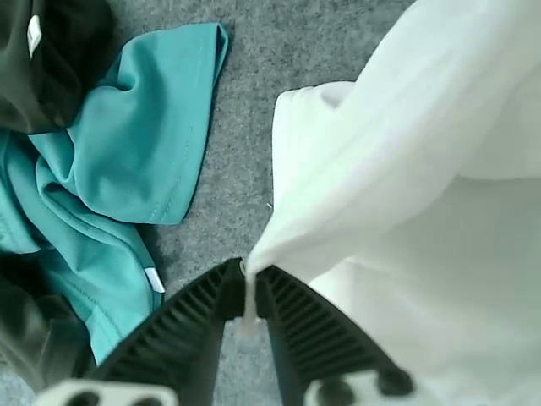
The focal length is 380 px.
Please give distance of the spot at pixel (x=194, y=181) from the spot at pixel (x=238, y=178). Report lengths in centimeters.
2.5
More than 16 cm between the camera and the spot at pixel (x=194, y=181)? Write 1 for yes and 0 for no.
1
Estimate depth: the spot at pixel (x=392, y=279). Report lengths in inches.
6.3
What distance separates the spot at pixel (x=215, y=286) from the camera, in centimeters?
11.3
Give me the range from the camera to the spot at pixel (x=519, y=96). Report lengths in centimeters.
14.4
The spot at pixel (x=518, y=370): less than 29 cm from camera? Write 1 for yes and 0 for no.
1
